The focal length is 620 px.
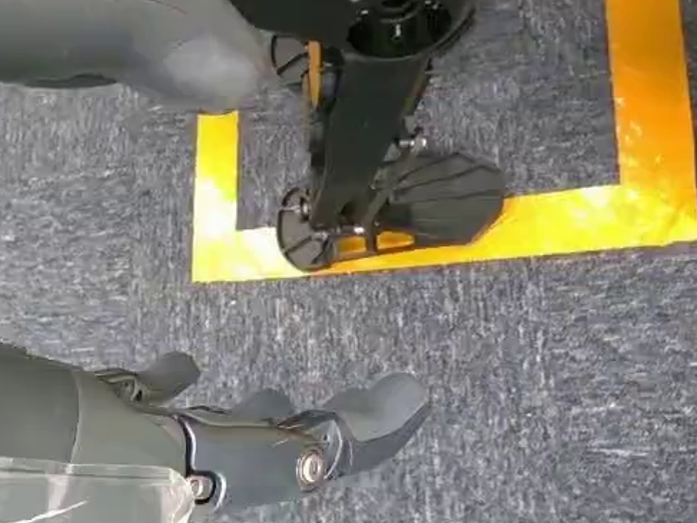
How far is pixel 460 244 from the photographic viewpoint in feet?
2.14

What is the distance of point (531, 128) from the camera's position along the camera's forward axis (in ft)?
2.17

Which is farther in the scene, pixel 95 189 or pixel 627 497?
pixel 95 189

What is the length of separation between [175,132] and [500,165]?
0.43 metres

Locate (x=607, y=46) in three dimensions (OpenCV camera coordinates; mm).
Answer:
(257, -216, 649)

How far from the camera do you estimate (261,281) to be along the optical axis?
0.74 metres

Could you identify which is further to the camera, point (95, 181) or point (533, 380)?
point (95, 181)

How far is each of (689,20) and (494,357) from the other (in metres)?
0.37

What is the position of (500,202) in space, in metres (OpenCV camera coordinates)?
(0.149, -0.060, 0.645)

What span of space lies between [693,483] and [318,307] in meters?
0.38

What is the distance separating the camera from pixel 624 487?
0.58m

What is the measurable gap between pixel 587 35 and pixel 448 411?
408mm

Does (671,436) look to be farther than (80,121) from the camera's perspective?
No

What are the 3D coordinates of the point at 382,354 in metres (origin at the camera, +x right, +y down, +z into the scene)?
(0.034, 0.098, 0.673)

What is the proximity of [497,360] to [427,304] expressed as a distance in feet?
0.29

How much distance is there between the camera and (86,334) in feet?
2.68

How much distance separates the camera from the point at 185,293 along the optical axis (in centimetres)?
77.2

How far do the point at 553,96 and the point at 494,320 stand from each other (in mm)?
237

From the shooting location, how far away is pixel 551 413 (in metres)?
0.61

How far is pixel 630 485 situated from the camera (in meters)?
0.58

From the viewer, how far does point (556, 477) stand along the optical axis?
1.970 ft
